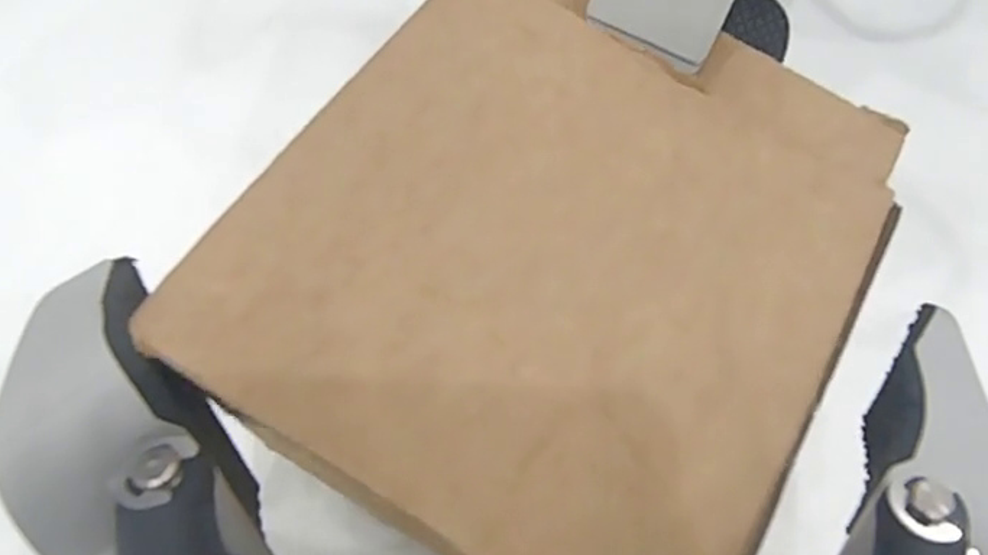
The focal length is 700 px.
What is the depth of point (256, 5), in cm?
20.7
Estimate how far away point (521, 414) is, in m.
0.09
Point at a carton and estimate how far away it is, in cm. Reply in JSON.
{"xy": [541, 315], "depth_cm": 9.9}
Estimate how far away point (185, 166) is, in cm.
18.4
